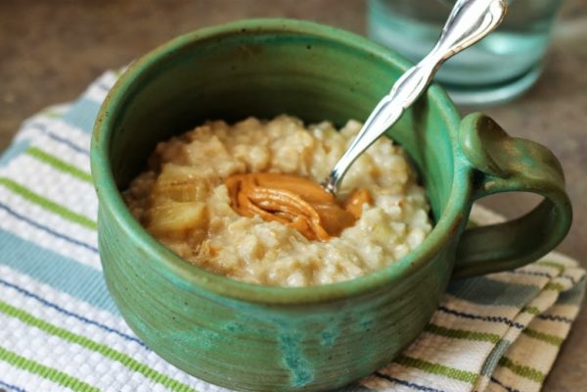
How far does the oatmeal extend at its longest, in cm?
10.4 cm

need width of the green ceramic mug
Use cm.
11.7 cm

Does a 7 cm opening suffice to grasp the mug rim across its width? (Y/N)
N

